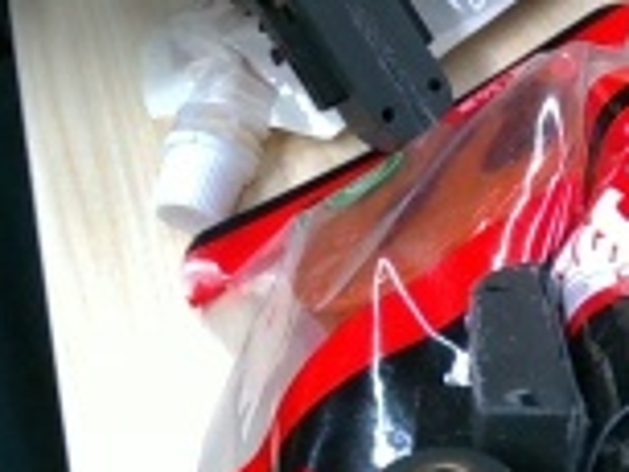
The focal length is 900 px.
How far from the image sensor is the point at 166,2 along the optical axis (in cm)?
27.8

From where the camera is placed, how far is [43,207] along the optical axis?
0.25m

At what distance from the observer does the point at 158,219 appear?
0.734ft

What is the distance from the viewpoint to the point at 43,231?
0.24 metres

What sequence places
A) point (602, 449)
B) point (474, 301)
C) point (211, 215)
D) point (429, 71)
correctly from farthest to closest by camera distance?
point (211, 215)
point (429, 71)
point (474, 301)
point (602, 449)

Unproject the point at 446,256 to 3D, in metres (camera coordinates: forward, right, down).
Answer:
(0.111, 0.017, 0.003)

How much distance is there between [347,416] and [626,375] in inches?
1.20

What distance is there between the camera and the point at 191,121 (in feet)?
0.69

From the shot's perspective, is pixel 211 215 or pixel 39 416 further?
pixel 39 416

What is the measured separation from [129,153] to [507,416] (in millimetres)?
182

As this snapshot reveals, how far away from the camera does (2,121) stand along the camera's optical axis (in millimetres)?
326

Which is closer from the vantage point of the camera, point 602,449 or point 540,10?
point 602,449

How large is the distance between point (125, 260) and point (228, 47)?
56mm

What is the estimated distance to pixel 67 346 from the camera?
212 mm

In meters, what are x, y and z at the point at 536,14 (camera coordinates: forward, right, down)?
(0.205, 0.052, -0.052)

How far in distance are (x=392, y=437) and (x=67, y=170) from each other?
17.8cm

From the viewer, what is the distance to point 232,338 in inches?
7.49

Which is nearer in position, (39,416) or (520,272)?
(520,272)

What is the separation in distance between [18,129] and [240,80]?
5.25 inches

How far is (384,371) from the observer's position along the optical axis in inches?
3.86

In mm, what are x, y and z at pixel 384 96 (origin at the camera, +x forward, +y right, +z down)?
(175, 14, -27)

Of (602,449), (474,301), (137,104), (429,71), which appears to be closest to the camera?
(602,449)
